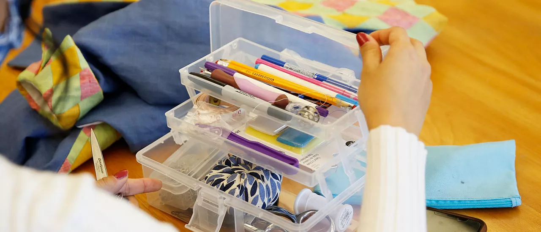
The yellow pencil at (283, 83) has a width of 0.3 inches.
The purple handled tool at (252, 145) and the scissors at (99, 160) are 6.3 inches apart.
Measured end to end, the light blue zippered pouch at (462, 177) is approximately 8.2 inches.
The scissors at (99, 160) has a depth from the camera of 29.0 inches.
